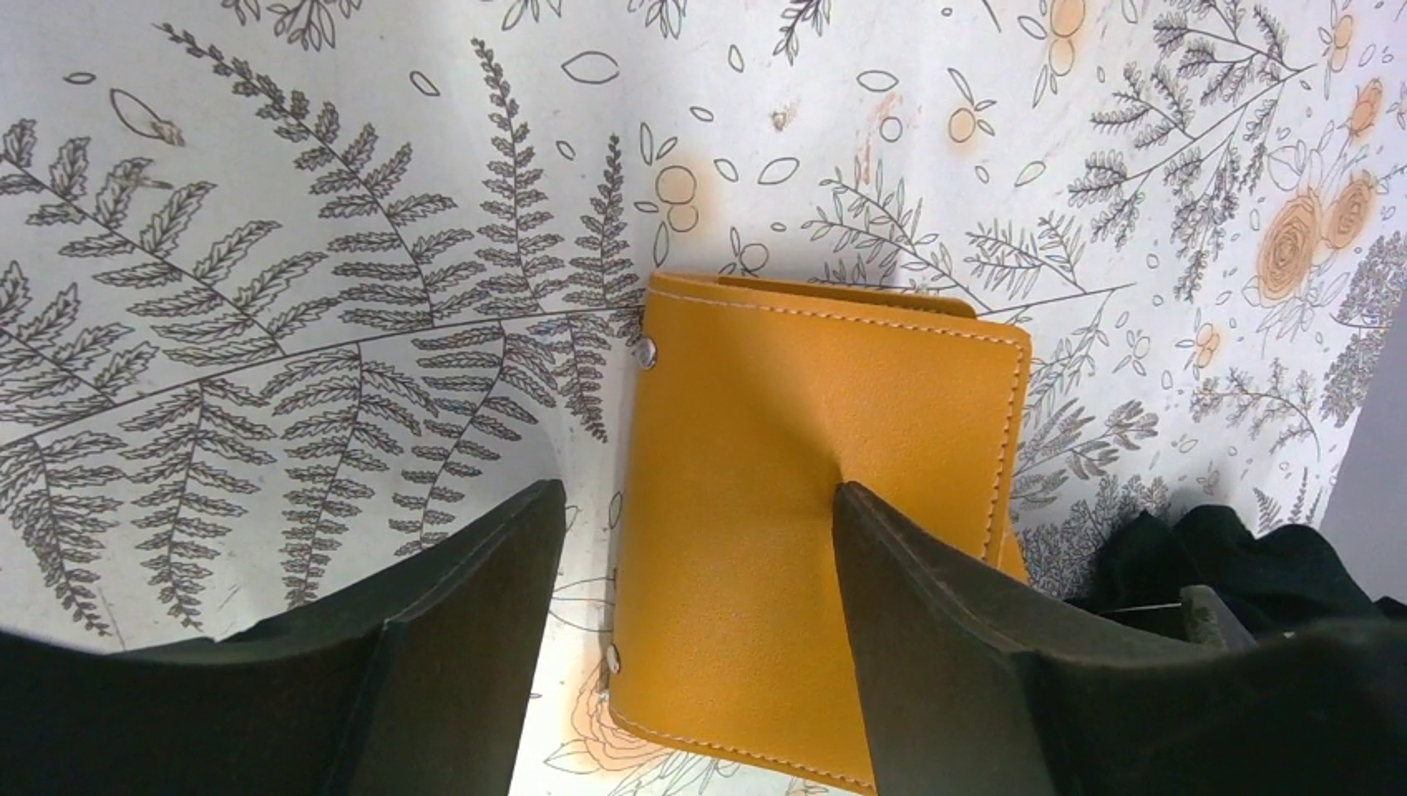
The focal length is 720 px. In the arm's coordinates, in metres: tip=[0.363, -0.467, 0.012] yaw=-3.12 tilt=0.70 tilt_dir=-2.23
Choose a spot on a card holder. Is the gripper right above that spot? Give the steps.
Card holder: pixel (797, 481)
Going straight down, the gripper lands at: (687, 486)
Gap right in the picture ≈ 0.020 m
Gap up in the picture ≈ 0.002 m
Picture right, in the arm's axes = (cos(yaw), sin(yaw)) = (cos(-3.12), sin(-3.12)) = (-1.000, -0.022)
Picture up, in the arm's axes = (-sin(yaw), cos(yaw)) = (0.022, -1.000)
Move = gap right × picture right + gap up × picture up = 0.020 × (-1.000, -0.022) + 0.002 × (0.022, -1.000) = (-0.020, -0.002) m
Goal = tip + move = (0.363, -0.467) + (-0.020, -0.002) = (0.343, -0.469) m
Length of the move = √((-0.020)² + (-0.002)²) = 0.02010 m
Lined up (within 0.02 m)? 0.02010 ≥ 0.02, so no
